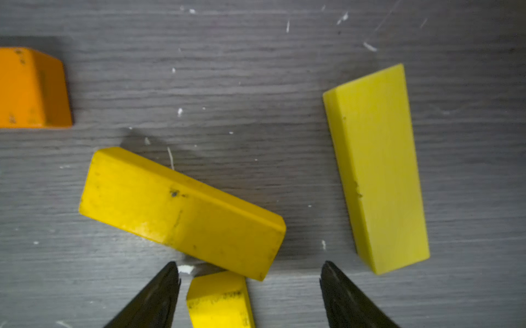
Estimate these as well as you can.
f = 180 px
What is the Euclidean distance from the gripper fingertips to the yellow plank at (366, 105), in centimeters? 8.9
